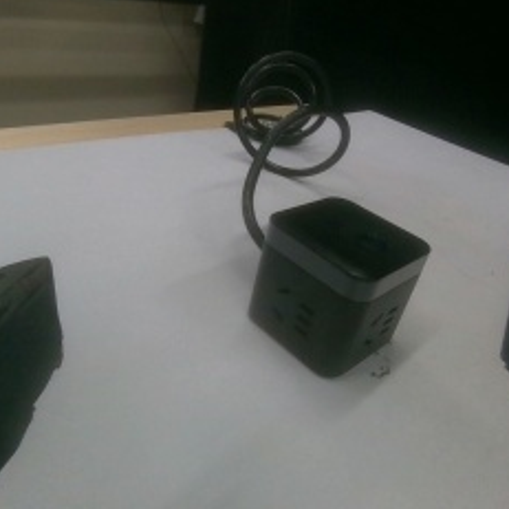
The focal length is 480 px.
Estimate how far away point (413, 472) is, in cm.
18.3
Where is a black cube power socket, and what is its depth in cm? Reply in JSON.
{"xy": [342, 261], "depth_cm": 19.6}
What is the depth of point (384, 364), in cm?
23.2
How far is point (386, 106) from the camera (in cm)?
97.5
